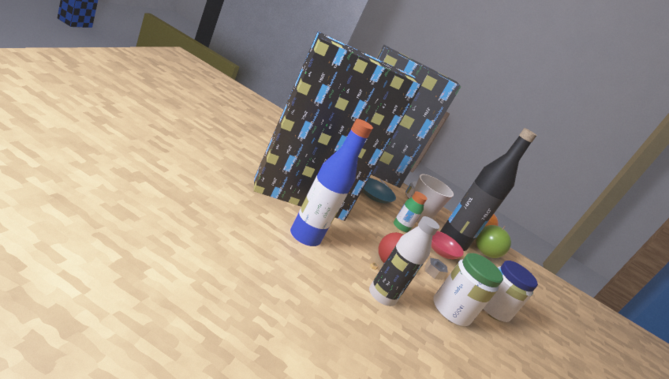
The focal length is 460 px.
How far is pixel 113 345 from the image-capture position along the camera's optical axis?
47.8 cm

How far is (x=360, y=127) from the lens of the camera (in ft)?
2.327

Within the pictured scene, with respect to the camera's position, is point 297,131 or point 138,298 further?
point 297,131

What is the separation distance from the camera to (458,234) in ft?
3.406

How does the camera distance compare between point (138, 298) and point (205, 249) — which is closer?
point (138, 298)

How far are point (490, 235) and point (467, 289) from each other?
0.336 metres

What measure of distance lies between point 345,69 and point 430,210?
43.4 cm

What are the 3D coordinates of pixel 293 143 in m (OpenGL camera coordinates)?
(-0.075, 0.083, -0.823)

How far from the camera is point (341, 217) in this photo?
3.016ft

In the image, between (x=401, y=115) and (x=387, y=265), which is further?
(x=401, y=115)

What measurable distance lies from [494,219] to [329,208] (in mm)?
548

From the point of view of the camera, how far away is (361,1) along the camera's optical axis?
2528mm

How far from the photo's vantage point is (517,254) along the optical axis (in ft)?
3.902

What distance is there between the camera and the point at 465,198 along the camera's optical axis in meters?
1.032

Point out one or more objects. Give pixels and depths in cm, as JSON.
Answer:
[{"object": "bottle", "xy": [330, 188], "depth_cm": 74.1}, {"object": "jar", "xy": [511, 291], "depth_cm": 83.1}, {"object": "cup", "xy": [432, 196], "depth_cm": 103.4}]

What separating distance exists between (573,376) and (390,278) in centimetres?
40.5

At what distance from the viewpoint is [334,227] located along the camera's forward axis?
886 mm

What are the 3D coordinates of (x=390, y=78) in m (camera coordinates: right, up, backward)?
(0.097, 0.190, -0.784)
